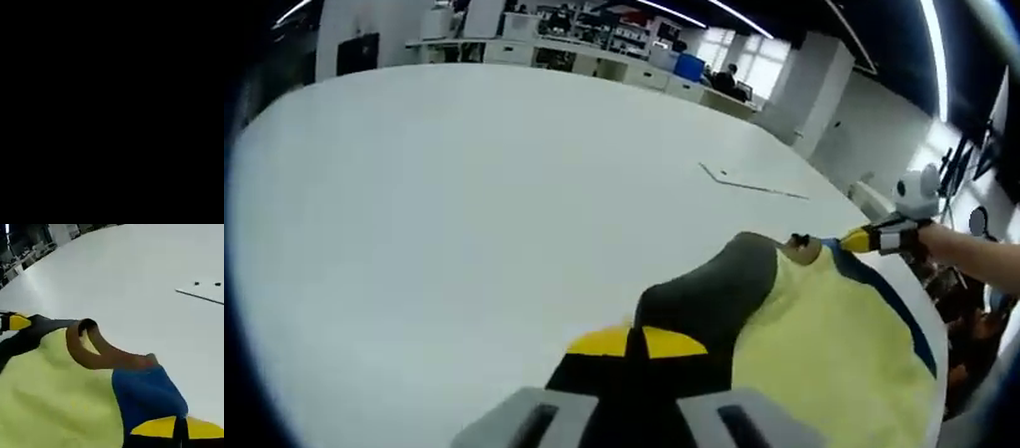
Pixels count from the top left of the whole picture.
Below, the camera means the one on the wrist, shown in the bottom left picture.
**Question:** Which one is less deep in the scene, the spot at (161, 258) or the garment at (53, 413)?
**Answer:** The garment at (53, 413), it seems.

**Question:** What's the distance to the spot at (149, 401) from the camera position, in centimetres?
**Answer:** I'd say 12.9 cm.

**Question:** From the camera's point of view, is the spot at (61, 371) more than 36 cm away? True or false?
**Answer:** False.

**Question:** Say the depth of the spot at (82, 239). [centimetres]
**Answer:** Roughly 128.7 cm from the viewpoint.

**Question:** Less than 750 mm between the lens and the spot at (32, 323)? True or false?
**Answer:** True.

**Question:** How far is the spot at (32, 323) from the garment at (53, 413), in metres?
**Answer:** Around 0.212 m.

